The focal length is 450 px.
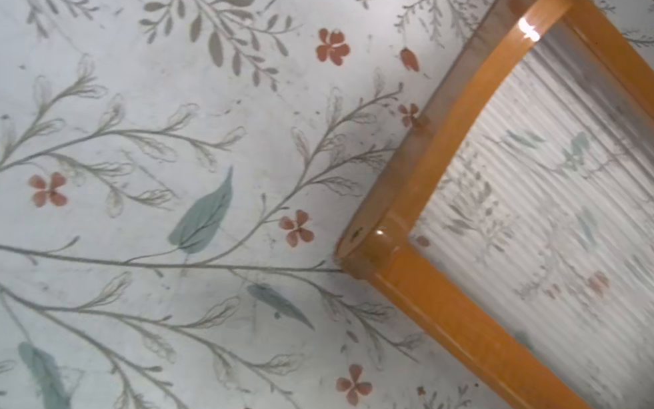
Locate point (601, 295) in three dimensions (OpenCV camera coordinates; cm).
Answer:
(14.1, 4.4, 22.8)

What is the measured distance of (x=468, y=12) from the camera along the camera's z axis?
0.237 metres

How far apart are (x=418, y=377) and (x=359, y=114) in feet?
0.359

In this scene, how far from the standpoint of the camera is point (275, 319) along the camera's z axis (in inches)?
6.71

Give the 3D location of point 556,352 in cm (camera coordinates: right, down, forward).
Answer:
(11.0, 6.7, 21.0)

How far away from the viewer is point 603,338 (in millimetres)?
222

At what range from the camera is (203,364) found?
0.158m

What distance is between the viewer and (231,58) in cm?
18.6

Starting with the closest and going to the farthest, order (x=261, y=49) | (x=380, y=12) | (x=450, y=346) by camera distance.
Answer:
(x=450, y=346)
(x=261, y=49)
(x=380, y=12)

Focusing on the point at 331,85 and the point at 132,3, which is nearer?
the point at 132,3

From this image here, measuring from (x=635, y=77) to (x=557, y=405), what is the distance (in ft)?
0.569

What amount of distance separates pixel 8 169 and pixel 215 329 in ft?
0.280

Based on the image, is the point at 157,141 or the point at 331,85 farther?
the point at 331,85

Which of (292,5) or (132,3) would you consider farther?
(292,5)

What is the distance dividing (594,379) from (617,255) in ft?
0.211

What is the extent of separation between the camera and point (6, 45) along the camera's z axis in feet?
0.522

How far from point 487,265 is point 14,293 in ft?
0.614

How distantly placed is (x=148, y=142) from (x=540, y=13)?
0.487 feet

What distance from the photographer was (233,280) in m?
0.168

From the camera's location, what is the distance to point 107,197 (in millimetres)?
160

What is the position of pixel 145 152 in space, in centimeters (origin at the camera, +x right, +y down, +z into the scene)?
(-6.7, -1.8, 16.7)

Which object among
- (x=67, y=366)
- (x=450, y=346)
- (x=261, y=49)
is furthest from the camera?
(x=261, y=49)

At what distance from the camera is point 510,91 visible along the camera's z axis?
0.772 feet
